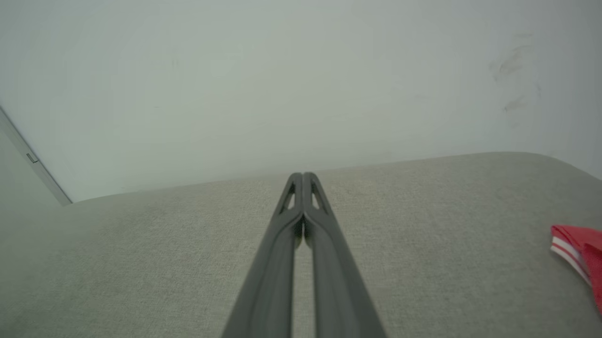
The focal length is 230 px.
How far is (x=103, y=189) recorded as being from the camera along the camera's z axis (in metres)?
0.791

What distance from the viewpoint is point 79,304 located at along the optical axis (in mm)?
249

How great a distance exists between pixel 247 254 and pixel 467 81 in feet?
1.854

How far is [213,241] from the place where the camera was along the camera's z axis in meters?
0.304

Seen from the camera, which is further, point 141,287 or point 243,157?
point 243,157

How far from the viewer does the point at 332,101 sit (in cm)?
54.8

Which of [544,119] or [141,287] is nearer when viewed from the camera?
[141,287]

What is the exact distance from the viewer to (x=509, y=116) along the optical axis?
51.6cm

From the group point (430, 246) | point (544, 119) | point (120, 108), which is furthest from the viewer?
point (120, 108)

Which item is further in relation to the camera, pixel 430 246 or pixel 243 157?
pixel 243 157

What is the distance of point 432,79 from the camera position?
19.73 inches

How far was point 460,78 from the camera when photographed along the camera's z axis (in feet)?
1.621

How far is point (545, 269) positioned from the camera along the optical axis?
0.621ft

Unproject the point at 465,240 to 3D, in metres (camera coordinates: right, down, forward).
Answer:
(0.172, 0.077, 0.233)

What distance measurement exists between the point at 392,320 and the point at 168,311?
8.32 inches

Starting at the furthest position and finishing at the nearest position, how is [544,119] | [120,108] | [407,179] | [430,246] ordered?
[120,108] → [544,119] → [407,179] → [430,246]

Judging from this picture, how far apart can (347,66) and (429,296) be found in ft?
1.511

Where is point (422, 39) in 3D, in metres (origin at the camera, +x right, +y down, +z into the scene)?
(0.253, -0.262, 0.468)

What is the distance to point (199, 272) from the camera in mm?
259

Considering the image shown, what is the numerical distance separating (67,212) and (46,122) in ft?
1.290

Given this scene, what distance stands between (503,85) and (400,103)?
22.0cm

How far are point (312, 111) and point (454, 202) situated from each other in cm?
36.9

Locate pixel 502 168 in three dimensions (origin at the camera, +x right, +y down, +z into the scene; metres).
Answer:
(0.310, 0.004, 0.342)
